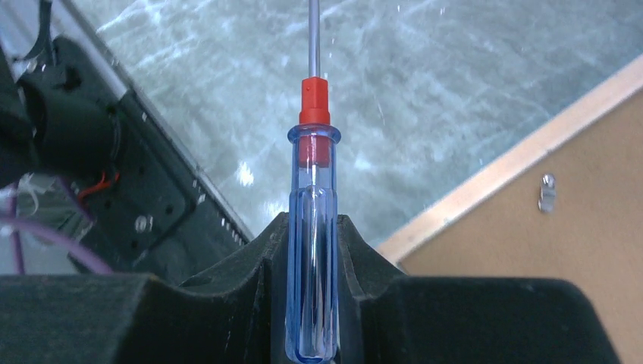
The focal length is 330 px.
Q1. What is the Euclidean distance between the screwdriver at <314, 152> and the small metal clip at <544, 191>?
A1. 14.5cm

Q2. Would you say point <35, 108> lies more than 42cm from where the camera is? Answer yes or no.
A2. no

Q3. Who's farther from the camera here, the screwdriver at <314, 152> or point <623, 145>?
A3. point <623, 145>

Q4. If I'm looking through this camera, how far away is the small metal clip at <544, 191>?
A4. 19.3cm

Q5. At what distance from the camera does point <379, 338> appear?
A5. 3.6cm

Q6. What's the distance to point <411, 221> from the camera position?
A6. 19.8cm

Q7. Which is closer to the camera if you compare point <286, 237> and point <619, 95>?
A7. point <286, 237>

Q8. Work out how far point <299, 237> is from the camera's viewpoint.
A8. 13.0cm

